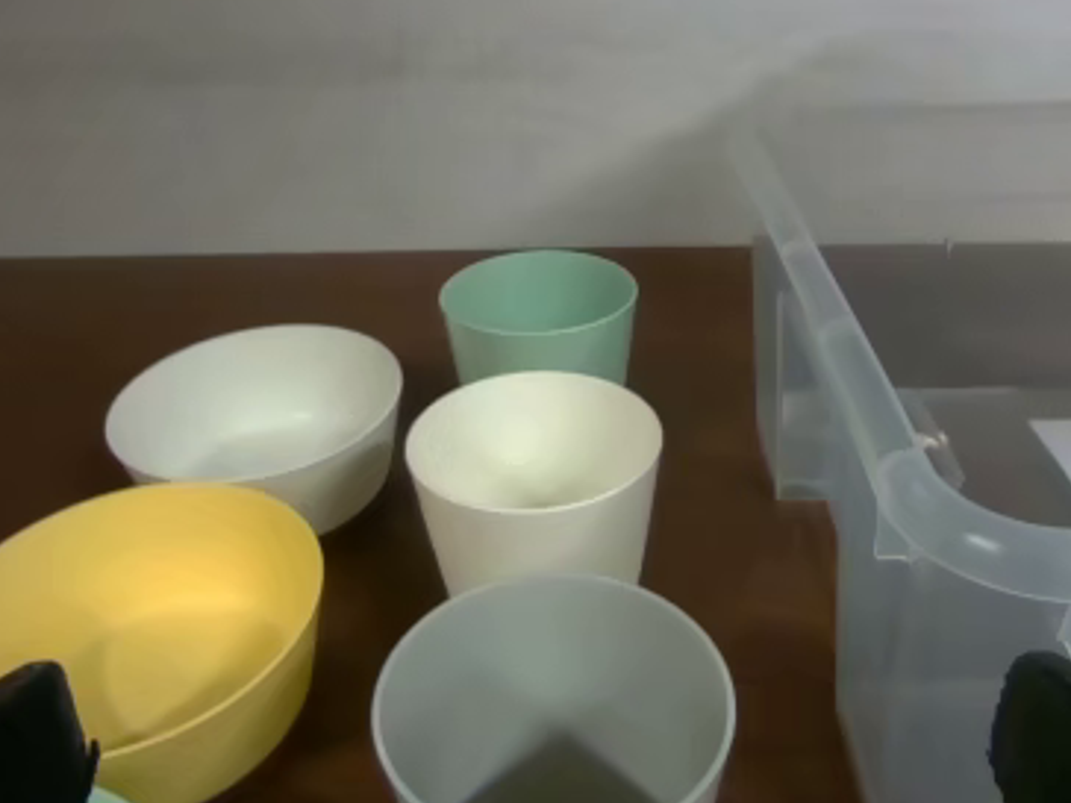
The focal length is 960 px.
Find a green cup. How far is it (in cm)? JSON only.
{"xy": [536, 307], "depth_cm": 41.0}
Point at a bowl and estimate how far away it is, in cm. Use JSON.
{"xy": [151, 589], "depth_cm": 34.2}
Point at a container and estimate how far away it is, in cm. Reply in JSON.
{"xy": [1060, 263], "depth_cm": 41.3}
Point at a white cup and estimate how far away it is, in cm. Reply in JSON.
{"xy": [531, 448], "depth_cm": 33.1}
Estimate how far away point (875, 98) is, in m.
0.57
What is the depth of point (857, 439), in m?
0.21
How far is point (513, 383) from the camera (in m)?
0.32
